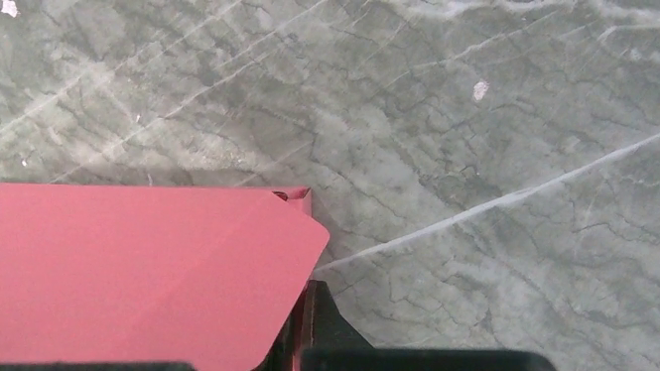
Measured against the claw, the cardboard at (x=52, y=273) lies left.
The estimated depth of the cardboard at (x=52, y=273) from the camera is 11.5cm.
